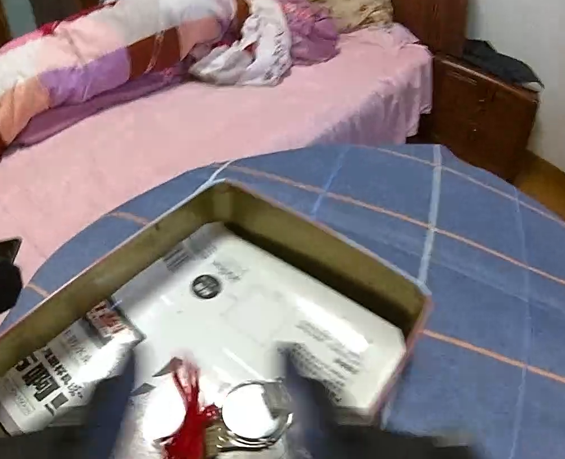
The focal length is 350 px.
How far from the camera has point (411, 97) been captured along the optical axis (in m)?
1.191

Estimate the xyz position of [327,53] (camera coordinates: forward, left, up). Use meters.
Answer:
(1.091, -0.184, 0.608)

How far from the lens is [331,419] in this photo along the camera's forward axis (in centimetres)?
7.9

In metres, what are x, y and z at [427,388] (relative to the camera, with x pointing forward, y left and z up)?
(0.171, -0.088, -0.086)

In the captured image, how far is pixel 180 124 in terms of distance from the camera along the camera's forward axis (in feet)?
2.283

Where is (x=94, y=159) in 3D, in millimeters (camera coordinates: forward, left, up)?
(600, 361, 146)

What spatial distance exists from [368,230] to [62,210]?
0.482 m

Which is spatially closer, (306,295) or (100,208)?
(306,295)

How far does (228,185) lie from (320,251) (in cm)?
7.1

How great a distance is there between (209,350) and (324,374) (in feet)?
0.211

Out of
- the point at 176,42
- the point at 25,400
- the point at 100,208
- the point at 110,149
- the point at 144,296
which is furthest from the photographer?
the point at 176,42

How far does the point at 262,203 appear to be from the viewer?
8.47 inches

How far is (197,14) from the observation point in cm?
80.3

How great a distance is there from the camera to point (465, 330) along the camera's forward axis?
0.646 ft

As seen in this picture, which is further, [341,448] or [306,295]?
[306,295]

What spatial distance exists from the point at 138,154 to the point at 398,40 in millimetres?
1299

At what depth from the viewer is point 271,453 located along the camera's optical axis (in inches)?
5.50

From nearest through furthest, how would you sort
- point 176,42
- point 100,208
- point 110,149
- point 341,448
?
point 341,448 < point 100,208 < point 110,149 < point 176,42

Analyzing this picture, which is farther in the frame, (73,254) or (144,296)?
(73,254)

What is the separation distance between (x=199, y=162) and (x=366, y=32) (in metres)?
1.194

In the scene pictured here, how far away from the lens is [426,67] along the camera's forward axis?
128.1 cm

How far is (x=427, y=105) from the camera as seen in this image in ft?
4.541

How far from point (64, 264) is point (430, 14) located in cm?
177.5
